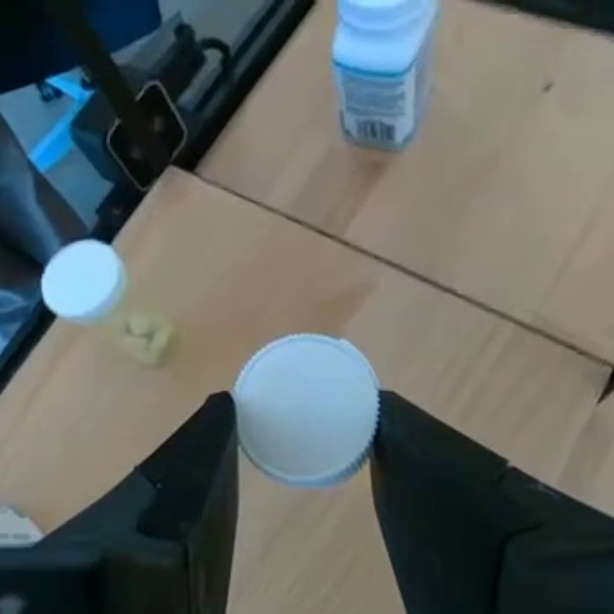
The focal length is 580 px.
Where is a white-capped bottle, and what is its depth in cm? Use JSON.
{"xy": [305, 413], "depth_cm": 9.5}
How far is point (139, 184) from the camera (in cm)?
29.0
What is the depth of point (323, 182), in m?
0.297
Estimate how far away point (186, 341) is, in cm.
23.0
